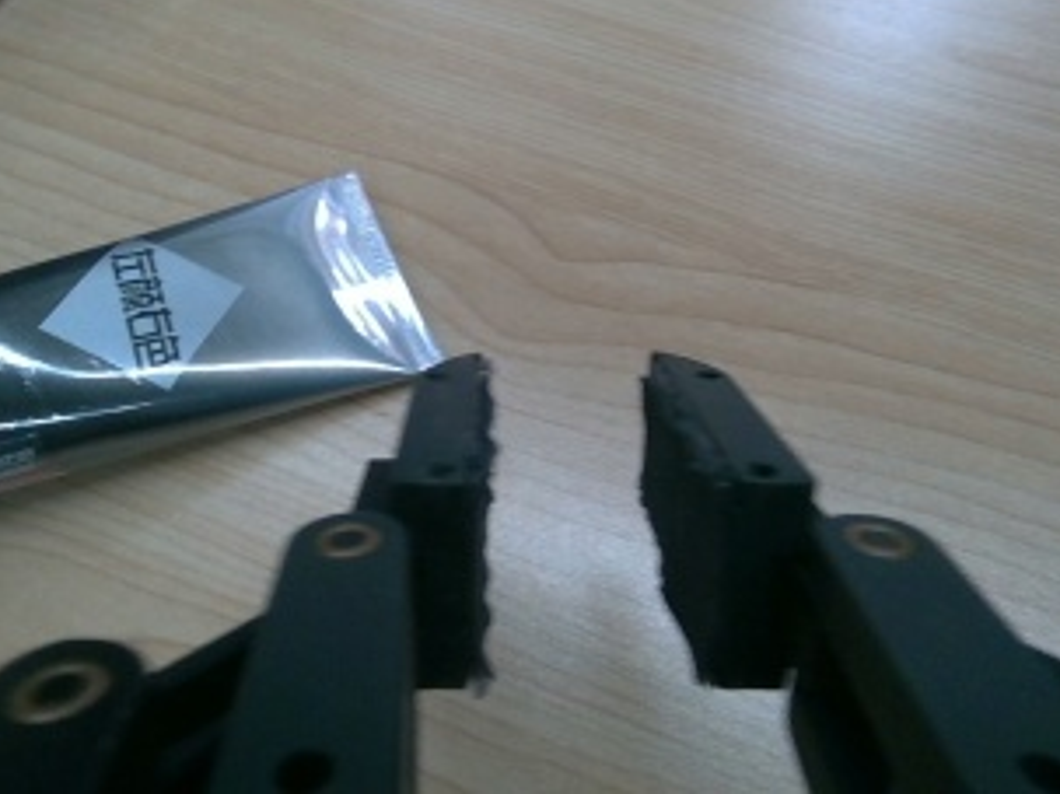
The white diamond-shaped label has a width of 2.9 centimetres.
